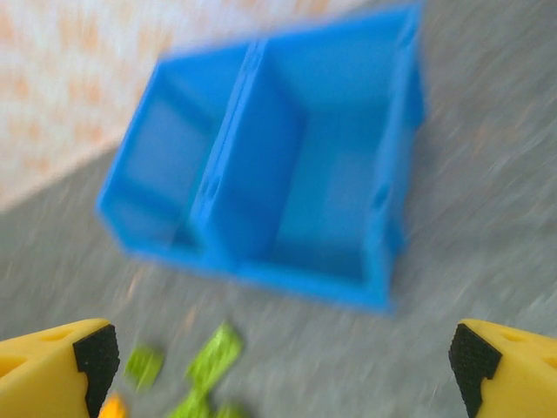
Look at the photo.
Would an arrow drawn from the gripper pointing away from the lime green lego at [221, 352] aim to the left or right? Right
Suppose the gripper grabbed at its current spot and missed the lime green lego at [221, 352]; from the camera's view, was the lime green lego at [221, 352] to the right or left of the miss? Left
